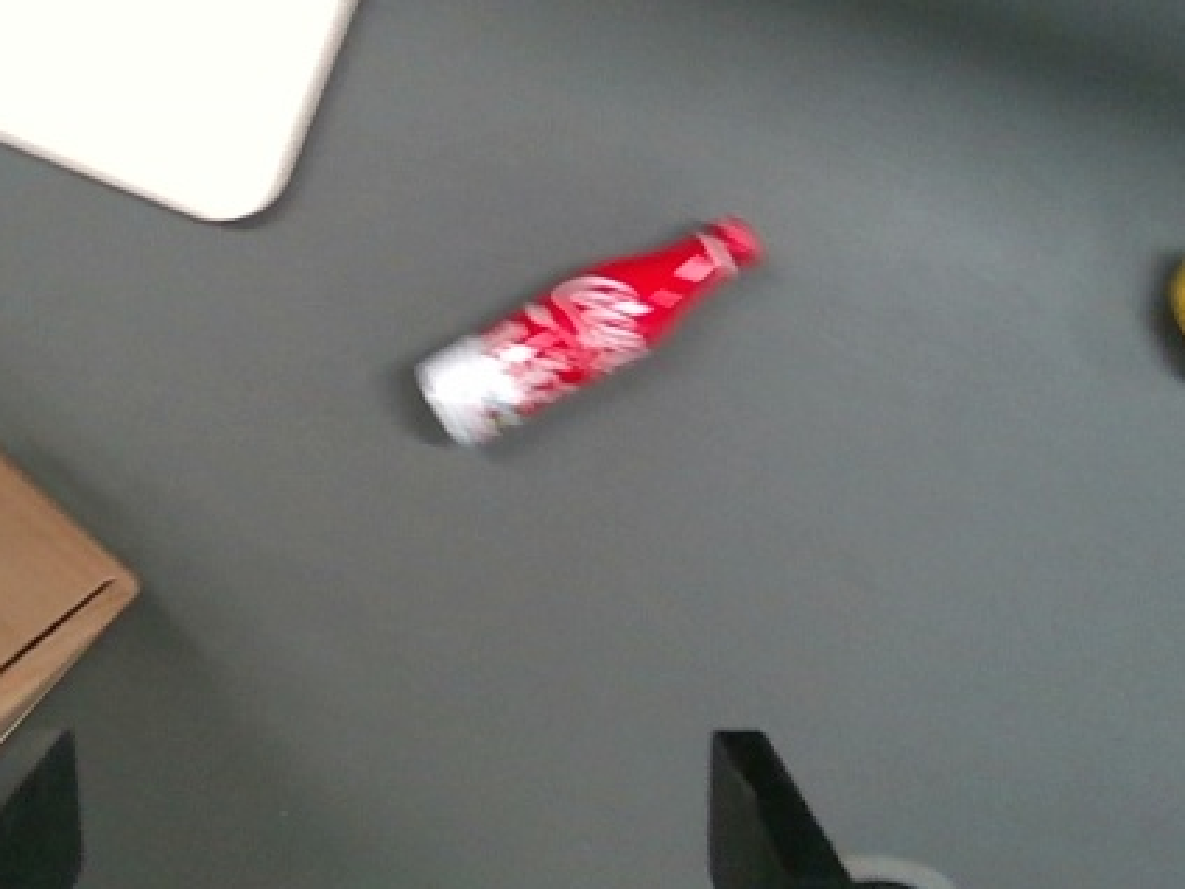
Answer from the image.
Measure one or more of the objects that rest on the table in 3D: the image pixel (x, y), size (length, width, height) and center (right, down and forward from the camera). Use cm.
red coca-cola bottle: [607, 317]; [19.3, 5.3, 4.3]; [0.0, -6.7, 58.7] cm

